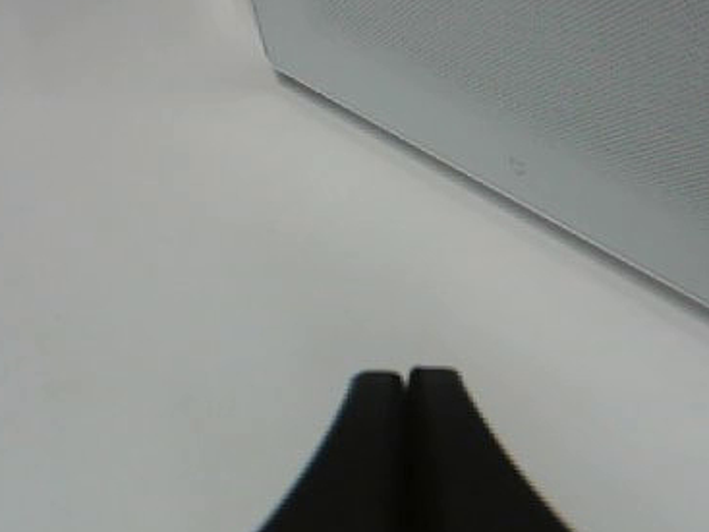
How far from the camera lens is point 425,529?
0.305 feet

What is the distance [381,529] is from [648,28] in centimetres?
27.8

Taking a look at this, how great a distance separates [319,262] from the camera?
46.3cm

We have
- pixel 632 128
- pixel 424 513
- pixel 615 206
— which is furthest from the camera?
pixel 615 206

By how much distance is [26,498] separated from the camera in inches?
16.06

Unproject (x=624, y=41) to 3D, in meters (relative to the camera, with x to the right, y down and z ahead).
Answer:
(0.097, -0.080, 0.334)

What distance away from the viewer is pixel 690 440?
0.380m

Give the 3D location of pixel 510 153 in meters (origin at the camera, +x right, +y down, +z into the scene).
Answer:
(0.073, -0.052, 0.438)

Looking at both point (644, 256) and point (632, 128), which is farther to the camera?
point (644, 256)

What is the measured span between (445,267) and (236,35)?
225mm

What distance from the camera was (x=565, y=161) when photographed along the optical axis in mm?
410

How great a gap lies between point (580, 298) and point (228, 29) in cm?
28.7

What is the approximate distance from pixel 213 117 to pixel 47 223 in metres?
0.106

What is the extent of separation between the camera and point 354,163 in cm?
50.0

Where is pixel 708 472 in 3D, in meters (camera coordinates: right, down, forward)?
(0.137, 0.080, 0.372)

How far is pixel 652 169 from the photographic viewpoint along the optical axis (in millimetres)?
369

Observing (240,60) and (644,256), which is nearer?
(644,256)

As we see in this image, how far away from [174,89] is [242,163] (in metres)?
0.079

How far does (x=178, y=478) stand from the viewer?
0.403 metres

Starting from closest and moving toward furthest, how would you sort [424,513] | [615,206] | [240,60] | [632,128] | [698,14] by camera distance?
[424,513] < [698,14] < [632,128] < [615,206] < [240,60]

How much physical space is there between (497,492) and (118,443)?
352 millimetres

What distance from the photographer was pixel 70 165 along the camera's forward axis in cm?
53.0

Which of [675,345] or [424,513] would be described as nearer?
[424,513]
